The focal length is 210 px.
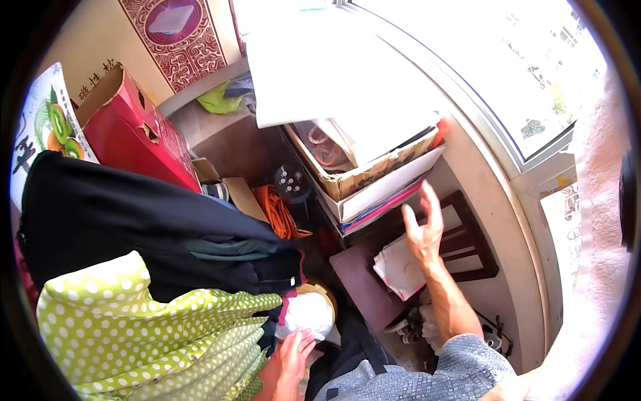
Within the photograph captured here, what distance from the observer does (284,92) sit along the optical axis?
349 millimetres

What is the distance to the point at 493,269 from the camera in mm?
527

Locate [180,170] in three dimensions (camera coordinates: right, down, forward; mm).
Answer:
(-317, -68, 369)

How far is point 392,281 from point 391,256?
0.115m

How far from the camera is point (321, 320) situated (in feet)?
2.567

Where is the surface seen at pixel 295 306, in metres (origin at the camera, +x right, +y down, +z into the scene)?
(-0.126, 0.465, 0.816)

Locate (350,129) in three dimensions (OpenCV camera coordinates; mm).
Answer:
(48, -133, 361)

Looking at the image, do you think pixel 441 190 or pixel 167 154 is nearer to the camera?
pixel 167 154

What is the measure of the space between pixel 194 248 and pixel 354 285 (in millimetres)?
753

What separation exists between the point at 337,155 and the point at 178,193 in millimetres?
306

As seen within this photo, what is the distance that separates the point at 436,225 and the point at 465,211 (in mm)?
320

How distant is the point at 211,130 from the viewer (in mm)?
562

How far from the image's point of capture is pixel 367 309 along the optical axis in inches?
33.36

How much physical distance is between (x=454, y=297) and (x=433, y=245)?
129 mm

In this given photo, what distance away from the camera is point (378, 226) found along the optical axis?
115.5cm

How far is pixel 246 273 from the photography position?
39.6cm

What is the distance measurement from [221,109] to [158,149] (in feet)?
1.173

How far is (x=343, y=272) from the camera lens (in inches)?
33.85

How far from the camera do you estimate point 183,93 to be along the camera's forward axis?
0.484m
